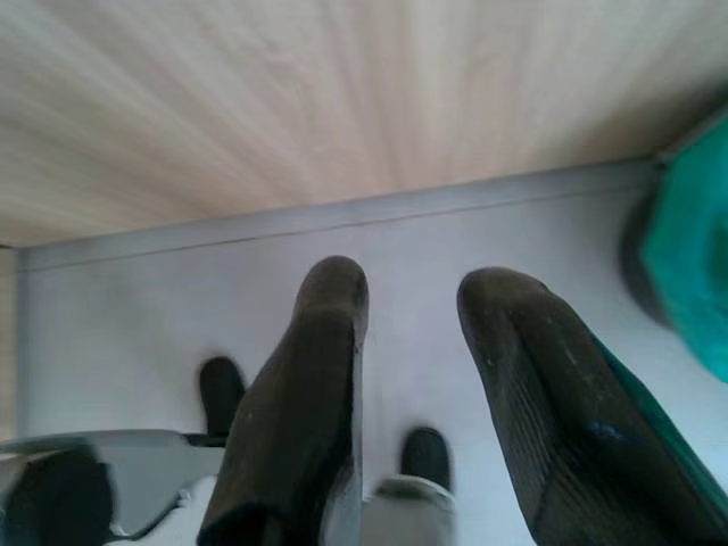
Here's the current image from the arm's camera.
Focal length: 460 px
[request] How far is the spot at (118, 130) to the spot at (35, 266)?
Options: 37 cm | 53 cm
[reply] 53 cm
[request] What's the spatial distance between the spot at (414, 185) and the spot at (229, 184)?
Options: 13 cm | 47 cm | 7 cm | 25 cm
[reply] 25 cm
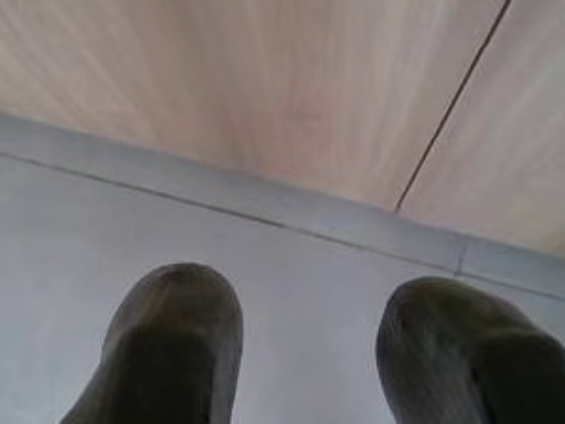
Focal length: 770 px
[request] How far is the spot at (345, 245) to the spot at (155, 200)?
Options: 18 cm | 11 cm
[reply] 18 cm
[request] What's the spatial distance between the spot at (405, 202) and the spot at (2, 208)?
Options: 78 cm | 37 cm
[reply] 37 cm
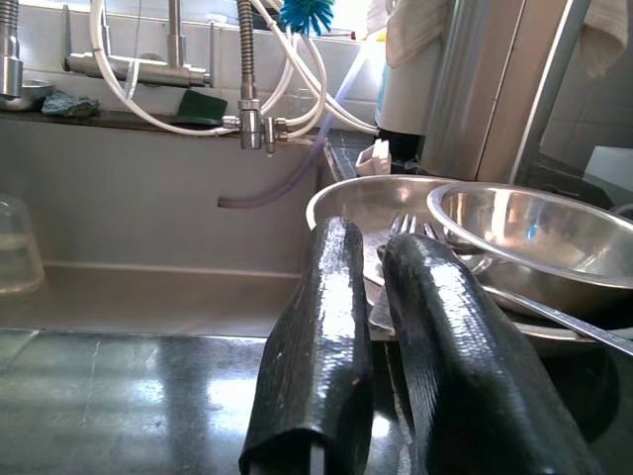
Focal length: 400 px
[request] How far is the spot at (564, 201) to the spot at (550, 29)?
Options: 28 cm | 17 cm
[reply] 17 cm
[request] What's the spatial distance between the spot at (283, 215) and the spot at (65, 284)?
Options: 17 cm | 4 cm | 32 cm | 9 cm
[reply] 32 cm
